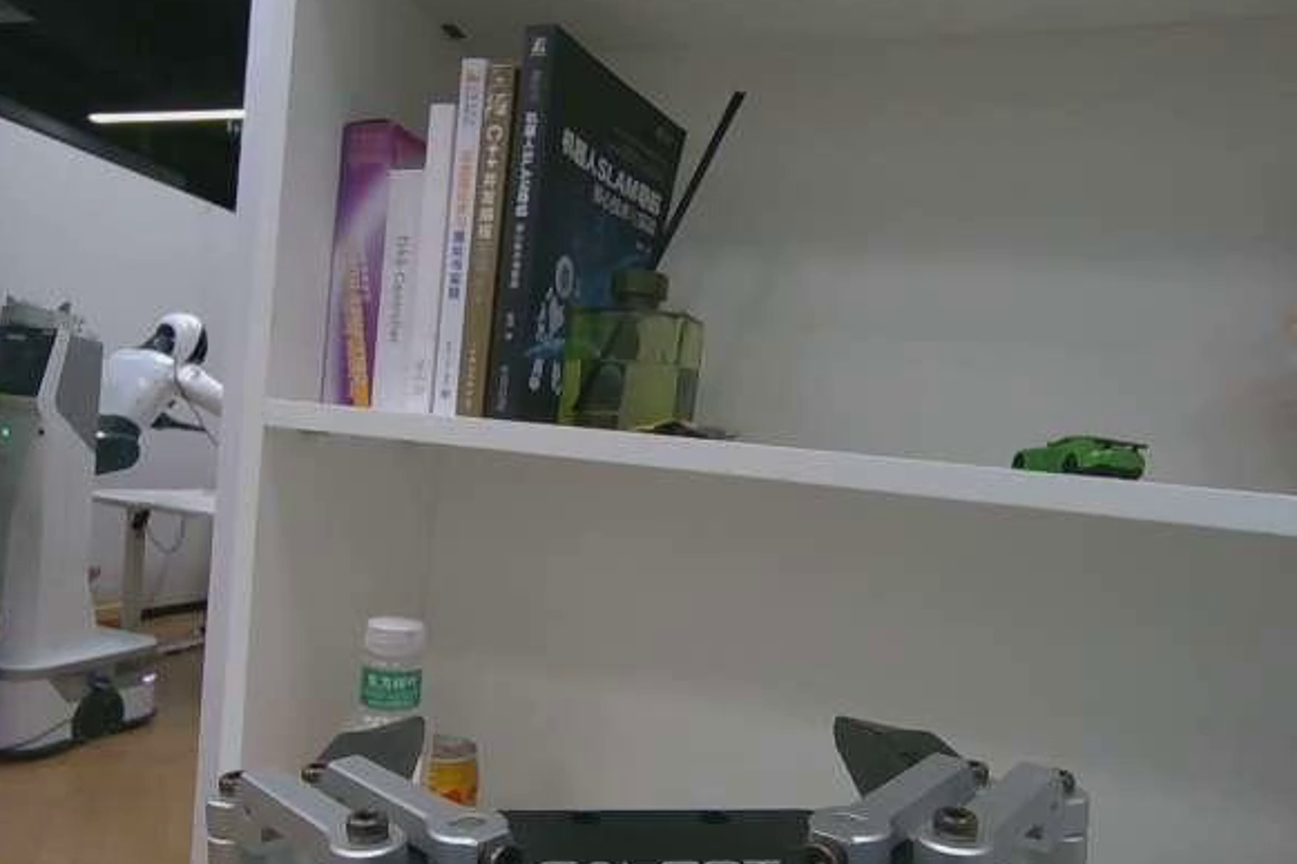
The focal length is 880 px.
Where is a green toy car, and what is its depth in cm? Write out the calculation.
Location: (1081, 458)
Edge pixels: (1019, 450), (1146, 460)
Apparent span = √((1146 - 1019)² + (460 - 450)²) = 127 px
Physical span ≈ 7.1 cm
Distance = focal length × physical span / apparent span = 880 × 7.1 / 127 = 49.2 cm
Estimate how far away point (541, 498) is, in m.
0.781
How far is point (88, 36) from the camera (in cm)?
597.2
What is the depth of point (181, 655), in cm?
388.7
